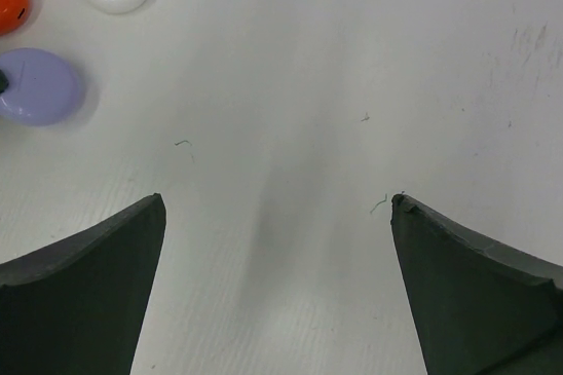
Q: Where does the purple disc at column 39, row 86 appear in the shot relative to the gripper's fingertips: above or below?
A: above
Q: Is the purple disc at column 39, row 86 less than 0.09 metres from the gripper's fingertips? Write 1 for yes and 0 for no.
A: 0
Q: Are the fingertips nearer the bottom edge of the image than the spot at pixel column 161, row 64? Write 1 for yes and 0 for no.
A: 1
